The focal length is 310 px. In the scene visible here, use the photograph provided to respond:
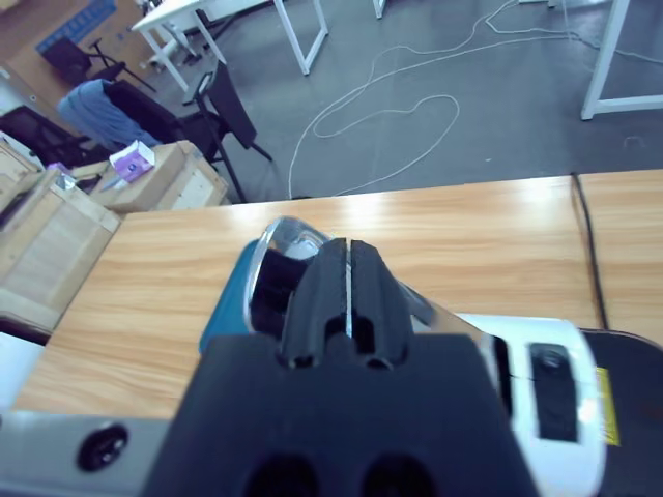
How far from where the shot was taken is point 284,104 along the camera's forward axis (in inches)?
100.38

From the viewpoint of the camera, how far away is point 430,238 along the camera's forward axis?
0.493 metres

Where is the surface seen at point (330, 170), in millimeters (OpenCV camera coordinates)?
(-59, -572, 1891)

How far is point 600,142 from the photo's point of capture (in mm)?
1373

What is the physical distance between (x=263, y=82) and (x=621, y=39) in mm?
2696

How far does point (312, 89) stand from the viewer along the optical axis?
8.299ft

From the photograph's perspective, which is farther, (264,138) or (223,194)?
(264,138)

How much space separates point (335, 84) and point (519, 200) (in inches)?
94.50

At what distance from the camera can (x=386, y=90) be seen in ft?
7.089

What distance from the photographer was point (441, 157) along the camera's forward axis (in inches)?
64.63

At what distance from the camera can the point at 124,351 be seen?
0.578m

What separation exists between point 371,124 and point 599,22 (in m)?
1.573

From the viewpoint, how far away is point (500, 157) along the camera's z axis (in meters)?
1.511

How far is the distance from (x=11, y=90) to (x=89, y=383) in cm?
488.5

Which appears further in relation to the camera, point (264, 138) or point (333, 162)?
point (264, 138)

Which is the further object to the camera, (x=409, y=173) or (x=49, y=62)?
(x=49, y=62)

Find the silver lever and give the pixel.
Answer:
(282,234)

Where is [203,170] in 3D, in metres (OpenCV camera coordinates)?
(-0.625, -0.425, 1.403)
